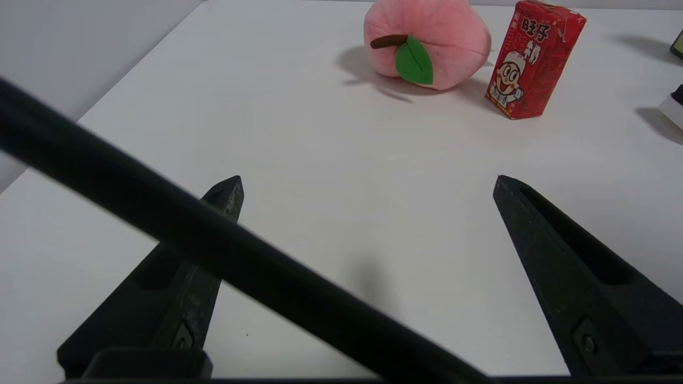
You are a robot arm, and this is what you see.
pixel (394, 176) camera distance - 252mm
pixel (303, 230) camera distance - 216mm
pixel (656, 365) camera distance - 63mm
pixel (285, 177) camera distance - 250mm
